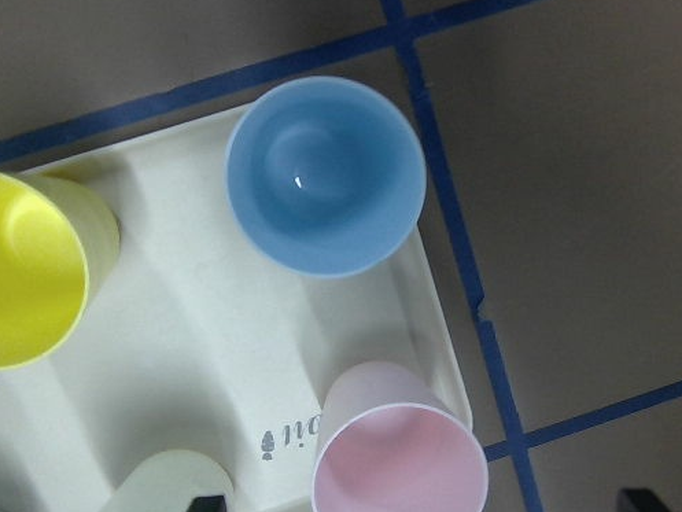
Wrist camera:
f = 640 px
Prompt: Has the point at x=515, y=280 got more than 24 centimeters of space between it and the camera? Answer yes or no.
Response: yes

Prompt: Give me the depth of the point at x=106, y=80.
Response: About 31.1 centimeters.

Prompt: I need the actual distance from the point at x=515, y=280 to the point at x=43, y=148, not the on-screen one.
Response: Estimated: 25.0 centimeters.

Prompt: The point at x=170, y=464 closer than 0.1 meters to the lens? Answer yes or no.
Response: no

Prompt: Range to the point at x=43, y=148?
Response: The camera is 31.4 centimeters from the point at x=43, y=148.

